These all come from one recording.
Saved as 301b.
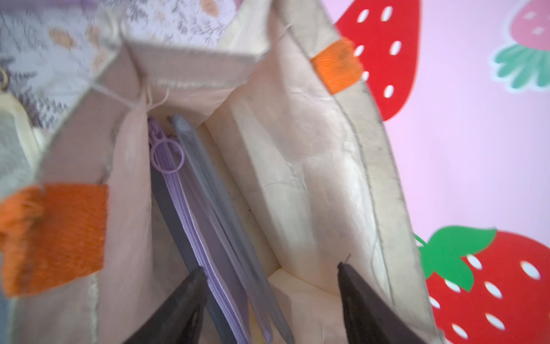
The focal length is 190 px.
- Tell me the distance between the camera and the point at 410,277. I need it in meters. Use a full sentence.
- Looking through the camera, the point at 410,277 is about 0.179 m away.
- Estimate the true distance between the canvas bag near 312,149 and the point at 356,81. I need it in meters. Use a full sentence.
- A string stretched from the canvas bag near 312,149 to the point at 356,81 would measure 0.089 m.
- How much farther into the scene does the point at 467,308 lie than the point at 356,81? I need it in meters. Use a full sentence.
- Behind the point at 356,81, at a greater camera distance, sits the point at 467,308, by 0.073 m.
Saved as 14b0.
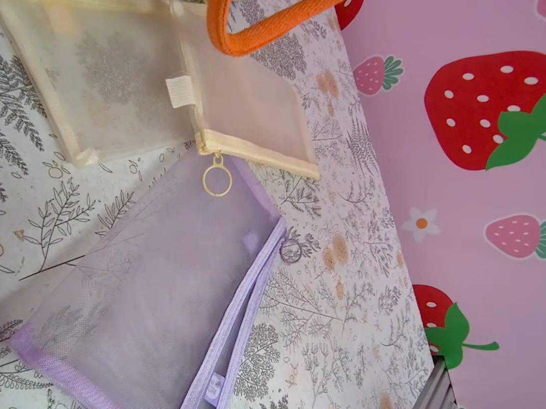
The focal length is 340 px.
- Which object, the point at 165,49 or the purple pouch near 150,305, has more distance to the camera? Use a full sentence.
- Of the point at 165,49 and the purple pouch near 150,305, the one sitting further away is the point at 165,49.
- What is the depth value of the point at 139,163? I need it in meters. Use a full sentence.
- The point at 139,163 appears at a camera distance of 0.240 m.
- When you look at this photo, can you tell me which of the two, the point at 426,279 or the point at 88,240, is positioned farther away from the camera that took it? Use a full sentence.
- Comparing the point at 88,240 and the point at 426,279, the more distant object is the point at 426,279.
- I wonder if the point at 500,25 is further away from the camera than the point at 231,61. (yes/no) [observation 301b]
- yes
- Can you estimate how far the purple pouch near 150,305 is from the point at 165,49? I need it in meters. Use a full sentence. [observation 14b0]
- Going straight from the point at 165,49 to the purple pouch near 150,305 covers 0.206 m.
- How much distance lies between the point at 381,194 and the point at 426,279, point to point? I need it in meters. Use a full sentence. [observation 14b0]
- A straight line from the point at 381,194 to the point at 426,279 would be 0.180 m long.
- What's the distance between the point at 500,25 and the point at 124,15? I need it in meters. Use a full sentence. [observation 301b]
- As the crow flies, the point at 500,25 to the point at 124,15 is 0.455 m.
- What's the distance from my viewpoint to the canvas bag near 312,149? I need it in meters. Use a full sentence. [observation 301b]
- The distance between the lens and the canvas bag near 312,149 is 0.241 m.
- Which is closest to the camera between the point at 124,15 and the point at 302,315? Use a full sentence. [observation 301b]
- For the point at 124,15 versus the point at 302,315, closer to the camera is the point at 302,315.
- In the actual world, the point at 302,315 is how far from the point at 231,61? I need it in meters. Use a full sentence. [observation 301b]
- The 3D distance between the point at 302,315 and the point at 231,61 comes to 0.233 m.
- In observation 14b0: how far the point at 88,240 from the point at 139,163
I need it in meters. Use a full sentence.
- The point at 88,240 and the point at 139,163 sit about 0.070 m from each other.
